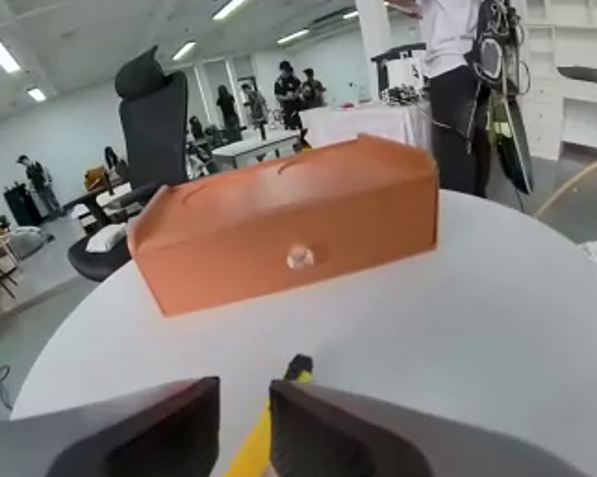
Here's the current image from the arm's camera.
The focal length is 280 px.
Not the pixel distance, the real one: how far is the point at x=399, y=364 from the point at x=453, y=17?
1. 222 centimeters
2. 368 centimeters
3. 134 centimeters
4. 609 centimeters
3
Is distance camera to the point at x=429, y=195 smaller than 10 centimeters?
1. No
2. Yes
1
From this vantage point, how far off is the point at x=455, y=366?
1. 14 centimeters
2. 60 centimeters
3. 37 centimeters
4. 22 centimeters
1
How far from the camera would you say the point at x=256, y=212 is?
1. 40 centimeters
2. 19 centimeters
2
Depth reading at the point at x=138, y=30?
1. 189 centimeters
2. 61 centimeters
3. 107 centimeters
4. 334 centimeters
4
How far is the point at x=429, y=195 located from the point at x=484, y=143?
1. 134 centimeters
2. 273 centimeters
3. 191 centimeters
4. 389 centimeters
1
